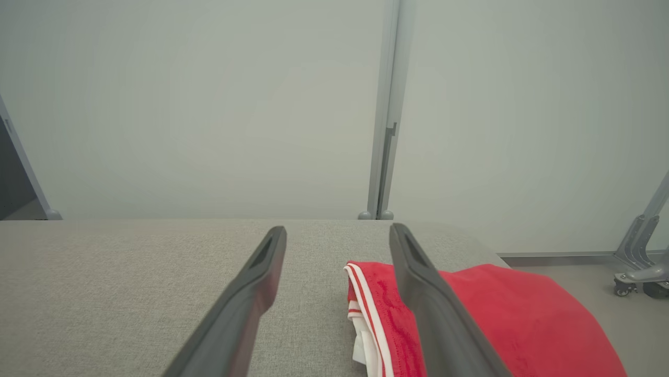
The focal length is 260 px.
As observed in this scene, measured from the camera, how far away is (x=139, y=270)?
0.313 m

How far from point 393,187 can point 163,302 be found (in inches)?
23.46

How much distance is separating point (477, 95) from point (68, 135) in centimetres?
101.0

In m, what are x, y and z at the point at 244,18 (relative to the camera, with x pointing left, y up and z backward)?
(0.190, 0.361, -0.539)

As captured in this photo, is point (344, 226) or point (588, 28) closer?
point (344, 226)

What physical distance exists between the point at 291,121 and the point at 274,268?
595 mm

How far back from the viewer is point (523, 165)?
71.3cm

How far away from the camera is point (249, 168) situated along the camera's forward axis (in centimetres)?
68.3

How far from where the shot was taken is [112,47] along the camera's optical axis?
52.3 centimetres

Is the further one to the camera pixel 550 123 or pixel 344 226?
pixel 550 123

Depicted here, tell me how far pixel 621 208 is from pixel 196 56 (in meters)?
1.302

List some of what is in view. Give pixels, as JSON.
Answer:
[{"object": "wheeled grey stand", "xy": [640, 262]}]

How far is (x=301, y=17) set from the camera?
1.800 feet

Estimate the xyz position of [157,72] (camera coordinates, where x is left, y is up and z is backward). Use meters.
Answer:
(0.394, 0.258, -0.561)

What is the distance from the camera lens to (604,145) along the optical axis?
0.698m

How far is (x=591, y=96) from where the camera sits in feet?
2.107

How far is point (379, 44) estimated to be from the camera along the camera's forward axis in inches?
23.06
